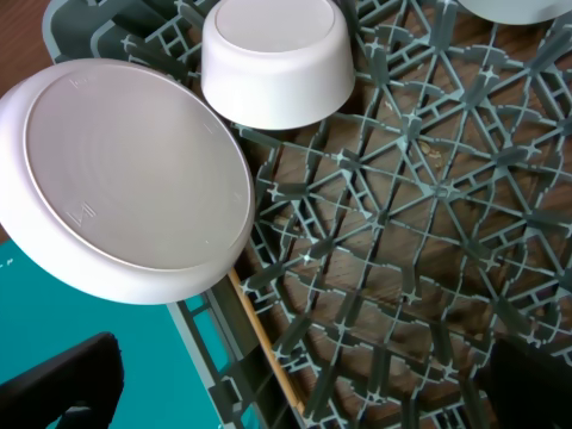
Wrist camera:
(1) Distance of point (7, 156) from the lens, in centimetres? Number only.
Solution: 20.8
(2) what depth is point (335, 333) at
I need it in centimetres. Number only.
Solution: 34.4
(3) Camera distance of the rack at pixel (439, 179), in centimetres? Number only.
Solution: 31.4
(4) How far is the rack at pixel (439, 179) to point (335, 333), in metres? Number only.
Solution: 0.161
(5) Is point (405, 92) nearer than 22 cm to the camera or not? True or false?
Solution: false
